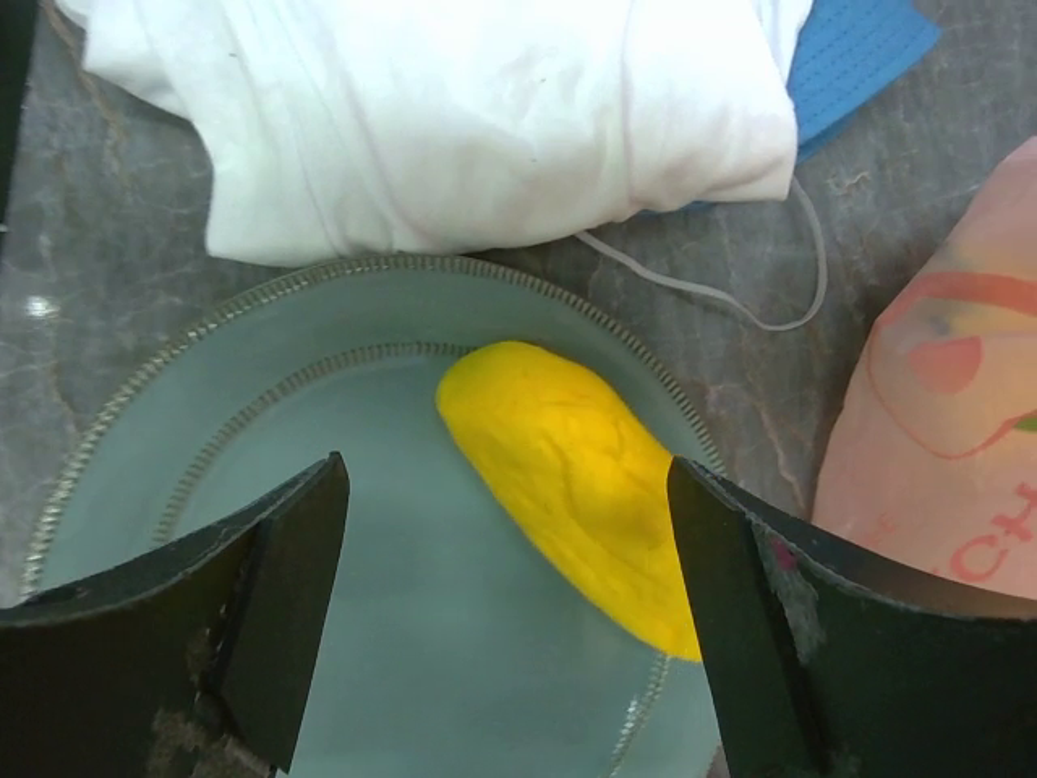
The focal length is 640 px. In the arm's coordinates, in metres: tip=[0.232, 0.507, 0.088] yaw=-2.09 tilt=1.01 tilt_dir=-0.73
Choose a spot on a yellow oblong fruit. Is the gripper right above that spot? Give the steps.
Yellow oblong fruit: pixel (567, 470)
Going straight down, the gripper lands at: (449, 474)
Gap right in the picture ≈ 0.022 m
Gap up in the picture ≈ 0.001 m
Picture right, in the arm's axes = (cos(yaw), sin(yaw)) = (cos(-2.09), sin(-2.09)) = (-0.496, -0.868)
Picture up, in the arm's axes = (-sin(yaw), cos(yaw)) = (0.868, -0.496)
Move = gap right · picture right + gap up · picture up = 0.022 · (-0.496, -0.868) + 0.001 · (0.868, -0.496) = (-0.010, -0.020) m
Target = tip + move = (0.232, 0.507) + (-0.010, -0.020) = (0.222, 0.487) m
Length of the move = √((-0.010)² + (-0.020)²) = 0.022 m
Lined up (within 0.02 m)? 0.022 ≥ 0.02, so no
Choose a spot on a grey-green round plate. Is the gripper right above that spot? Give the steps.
Grey-green round plate: pixel (196, 422)
Going straight down, the gripper lands at: (449, 474)
Gap right in the picture ≈ -0.075 m
Gap up in the picture ≈ 0.015 m
Picture right, in the arm's axes = (cos(yaw), sin(yaw)) = (cos(-2.09), sin(-2.09)) = (-0.496, -0.868)
Picture up, in the arm's axes = (-sin(yaw), cos(yaw)) = (0.868, -0.496)
Move = gap right · picture right + gap up · picture up = -0.075 · (-0.496, -0.868) + 0.015 · (0.868, -0.496) = (0.050, 0.058) m
Target = tip + move = (0.232, 0.507) + (0.050, 0.058) = (0.282, 0.565) m
Length of the move = √(0.050² + 0.058²) = 0.077 m
Lined up (within 0.02 m)? 0.077 ≥ 0.02, so no
